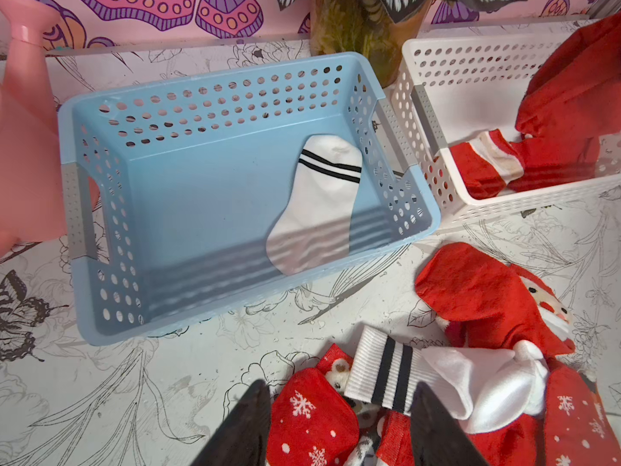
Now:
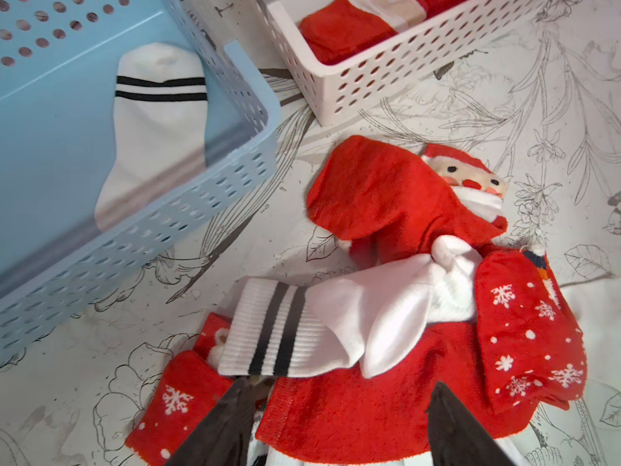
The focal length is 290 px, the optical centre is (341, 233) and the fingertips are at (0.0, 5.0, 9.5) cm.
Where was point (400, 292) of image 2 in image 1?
[508, 373]
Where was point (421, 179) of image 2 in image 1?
[517, 293]
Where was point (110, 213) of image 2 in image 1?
[277, 243]
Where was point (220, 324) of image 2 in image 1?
[340, 355]
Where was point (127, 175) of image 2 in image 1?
[294, 220]
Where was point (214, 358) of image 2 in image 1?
[331, 381]
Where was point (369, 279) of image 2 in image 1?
[473, 356]
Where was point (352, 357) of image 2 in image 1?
[467, 412]
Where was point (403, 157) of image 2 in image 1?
[506, 273]
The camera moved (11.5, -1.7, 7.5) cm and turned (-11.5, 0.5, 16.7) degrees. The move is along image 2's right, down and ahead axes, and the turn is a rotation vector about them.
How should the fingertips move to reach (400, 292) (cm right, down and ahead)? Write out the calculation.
Match in image 1: (508, 373)
Lens distortion: small
Corrected for the turn = (508, 373) rotated by (11.5, -0.5, -16.7) degrees = (519, 258)
Disparity in x = 519 - 400 = 119 px
Pixels from centre = 519 - 341 = 178 px
Depth = (focal length * move right - pixels from centre * move ahead) / disparity = (290 * 11.5 - 178 * 7.5) / 119 = (3335 - 1335) / 119 = 2000 / 119 = 16.8 cm
Right of the camera ≈ 3.4 cm
Down from the camera ≈ 3.2 cm
From the fingertips = (right, down, depth) - fingertips = (3.4, 3.2, 16.8) - (0.0, 5.0, 9.5) = (3.4, -1.8, 7.3) cm
Is that point where the fingertips would close? no
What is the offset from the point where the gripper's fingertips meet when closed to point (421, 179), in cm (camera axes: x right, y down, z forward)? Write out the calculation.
Match in image 1: (517, 293)
Lens distortion: small
Corrected for the turn = (517, 293) rotated by (11.5, -0.5, -16.7) degrees = (514, 183)
Disparity in x = 514 - 421 = 93 px
Pixels from centre = 514 - 341 = 173 px
Depth = (focal length * move right - pixels from centre * move ahead) / disparity = (290 * 11.5 - 173 * 7.5) / 93 = (3335 - 1297.5) / 93 = 2037.5 / 93 = 21.9 cm
Right of the camera ≈ 6.0 cm
Down from the camera ≈ -3.8 cm
From the fingertips = (right, down, depth) - fingertips = (6.0, -3.8, 21.9) - (0.0, 5.0, 9.5) = (6.0, -8.8, 12.4) cm
Is that point where the fingertips would close? no
